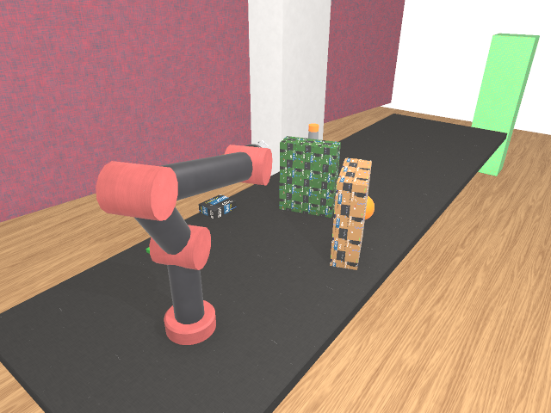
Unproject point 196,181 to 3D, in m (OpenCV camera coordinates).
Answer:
(-0.119, -0.037, 0.618)

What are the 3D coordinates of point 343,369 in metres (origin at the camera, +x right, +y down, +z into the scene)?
(0.280, 0.668, 1.675)

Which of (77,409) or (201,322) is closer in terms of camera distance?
(77,409)

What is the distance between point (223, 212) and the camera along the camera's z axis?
1182mm

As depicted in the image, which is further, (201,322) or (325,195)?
(325,195)

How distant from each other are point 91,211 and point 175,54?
1.359 metres

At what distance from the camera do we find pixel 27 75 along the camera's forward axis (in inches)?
100.16

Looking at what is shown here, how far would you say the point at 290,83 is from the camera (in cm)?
306.5

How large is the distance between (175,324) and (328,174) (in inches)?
22.81

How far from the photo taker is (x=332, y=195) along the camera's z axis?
3.739ft

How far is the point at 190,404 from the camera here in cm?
64.2

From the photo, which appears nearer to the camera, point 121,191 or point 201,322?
point 121,191

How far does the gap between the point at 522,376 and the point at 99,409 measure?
166.6cm

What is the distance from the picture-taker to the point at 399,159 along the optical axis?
1584 mm

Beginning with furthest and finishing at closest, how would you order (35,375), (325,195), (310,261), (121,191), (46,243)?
(46,243) → (325,195) → (310,261) → (35,375) → (121,191)

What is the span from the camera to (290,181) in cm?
116.5

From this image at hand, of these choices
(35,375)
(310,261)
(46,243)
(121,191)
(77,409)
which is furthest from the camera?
(46,243)

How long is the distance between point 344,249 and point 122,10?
2.656m

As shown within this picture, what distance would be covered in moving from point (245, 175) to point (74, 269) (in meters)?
1.891

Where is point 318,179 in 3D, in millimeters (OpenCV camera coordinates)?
(120, -75, 1132)

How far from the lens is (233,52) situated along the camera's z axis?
11.714 ft

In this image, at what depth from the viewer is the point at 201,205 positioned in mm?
1181

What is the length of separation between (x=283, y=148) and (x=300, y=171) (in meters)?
0.080
